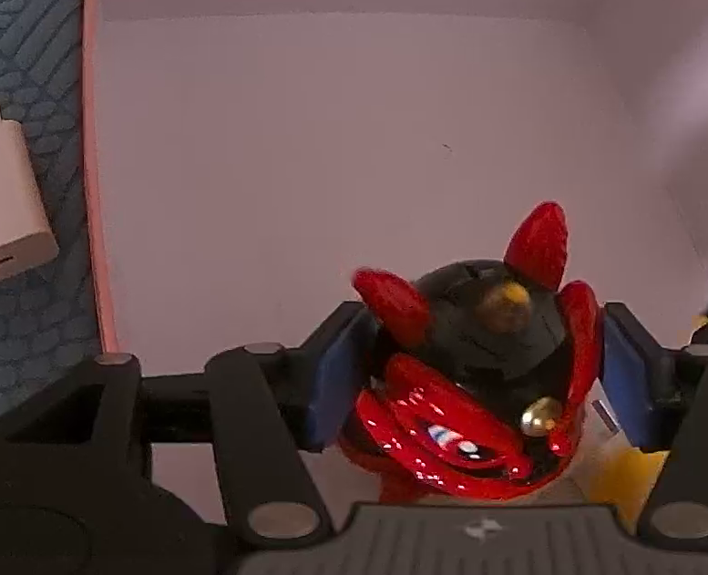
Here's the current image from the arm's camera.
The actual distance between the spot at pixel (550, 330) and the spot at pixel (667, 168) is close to 254 mm.
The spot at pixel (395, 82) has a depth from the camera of 338 mm.
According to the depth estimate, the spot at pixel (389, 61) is 342 mm from the camera.
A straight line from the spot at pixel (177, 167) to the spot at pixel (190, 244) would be 37 mm long.
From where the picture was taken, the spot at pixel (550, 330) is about 136 mm away.
